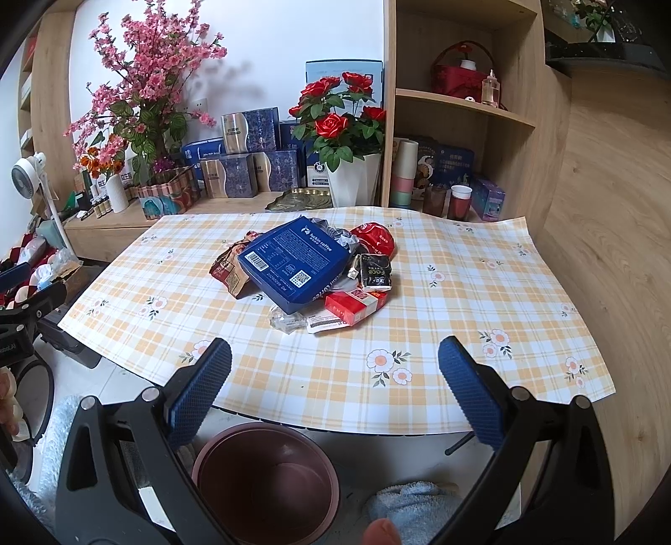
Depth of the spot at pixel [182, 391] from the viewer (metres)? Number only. 0.068
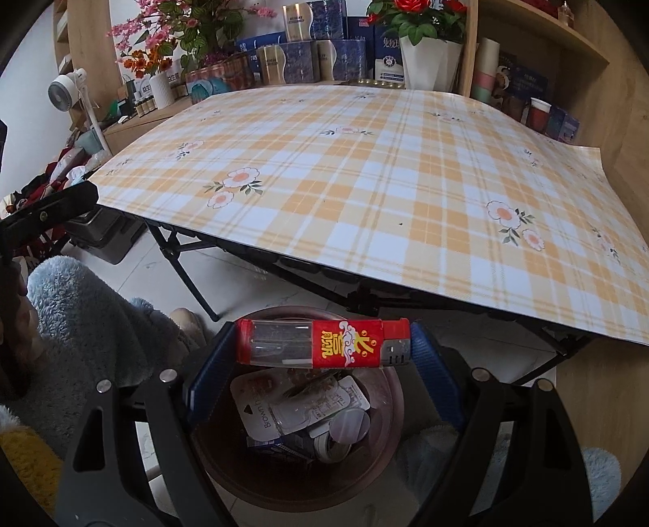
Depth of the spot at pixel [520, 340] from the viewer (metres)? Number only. 0.564
